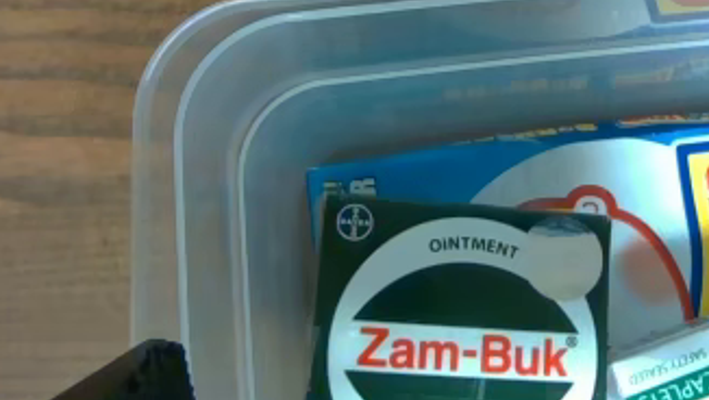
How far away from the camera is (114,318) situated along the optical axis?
0.210 m

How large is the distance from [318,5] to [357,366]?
7.3 centimetres

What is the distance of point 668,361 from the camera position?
0.148m

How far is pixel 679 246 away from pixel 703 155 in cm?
2.4

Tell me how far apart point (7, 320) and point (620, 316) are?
164 mm

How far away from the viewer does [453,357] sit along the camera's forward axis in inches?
5.75

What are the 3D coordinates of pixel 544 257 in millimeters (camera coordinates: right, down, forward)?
(41, 12, 149)

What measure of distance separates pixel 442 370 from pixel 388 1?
7.5cm

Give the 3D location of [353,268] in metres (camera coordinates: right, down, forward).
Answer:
(0.000, 0.014, 0.149)

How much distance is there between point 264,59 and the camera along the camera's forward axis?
0.426 ft

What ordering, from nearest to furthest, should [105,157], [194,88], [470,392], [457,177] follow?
1. [194,88]
2. [470,392]
3. [457,177]
4. [105,157]

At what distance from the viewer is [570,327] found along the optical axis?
0.146m

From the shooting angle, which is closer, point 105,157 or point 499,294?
point 499,294

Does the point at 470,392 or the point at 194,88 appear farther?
the point at 470,392

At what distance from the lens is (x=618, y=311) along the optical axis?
0.163m

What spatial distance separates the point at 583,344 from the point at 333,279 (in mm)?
54

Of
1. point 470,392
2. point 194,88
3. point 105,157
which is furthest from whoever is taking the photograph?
point 105,157

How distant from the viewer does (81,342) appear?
0.687 feet

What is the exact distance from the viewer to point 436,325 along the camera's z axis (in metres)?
0.147

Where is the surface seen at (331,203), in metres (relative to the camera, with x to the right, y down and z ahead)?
(-0.004, 0.000, 0.151)

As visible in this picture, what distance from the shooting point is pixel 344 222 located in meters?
0.151

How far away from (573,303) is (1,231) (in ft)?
0.523

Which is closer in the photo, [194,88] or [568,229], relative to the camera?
[194,88]
